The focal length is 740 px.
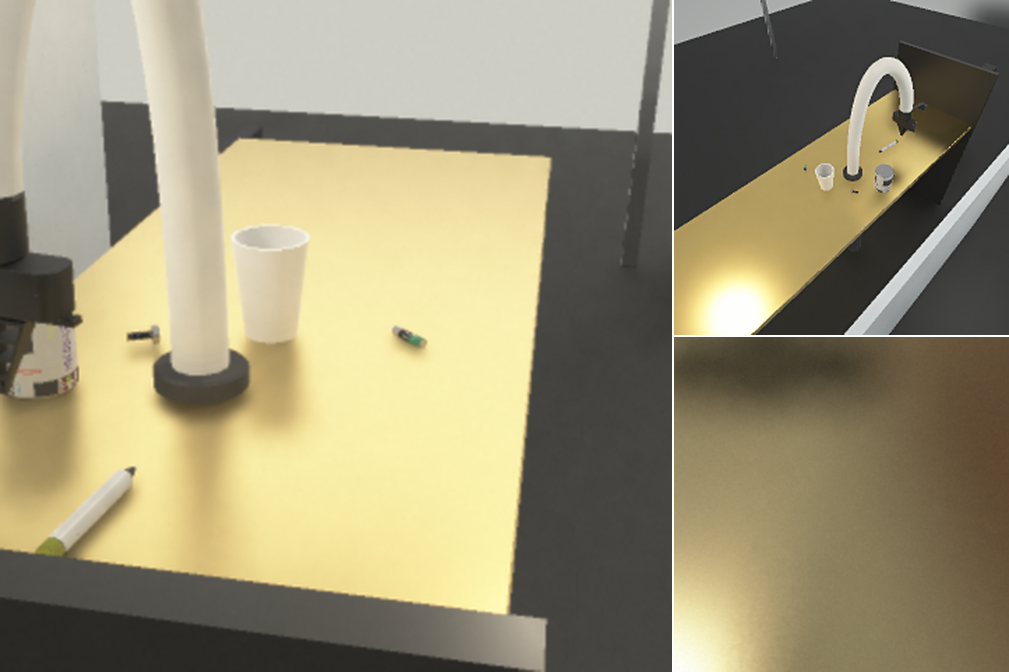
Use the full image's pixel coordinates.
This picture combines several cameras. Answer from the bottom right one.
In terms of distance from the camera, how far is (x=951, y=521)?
23.4cm

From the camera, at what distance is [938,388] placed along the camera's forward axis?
0.22m

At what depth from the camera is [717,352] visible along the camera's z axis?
206 mm

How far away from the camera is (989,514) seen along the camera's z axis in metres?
0.23

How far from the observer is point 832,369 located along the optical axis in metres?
0.21

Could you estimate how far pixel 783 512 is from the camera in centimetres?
22.8
